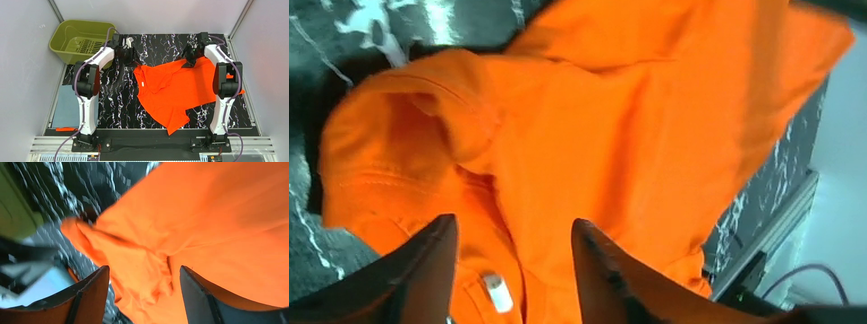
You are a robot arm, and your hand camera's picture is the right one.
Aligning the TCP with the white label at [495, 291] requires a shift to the left.
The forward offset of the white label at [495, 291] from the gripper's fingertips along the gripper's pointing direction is 23 millimetres.
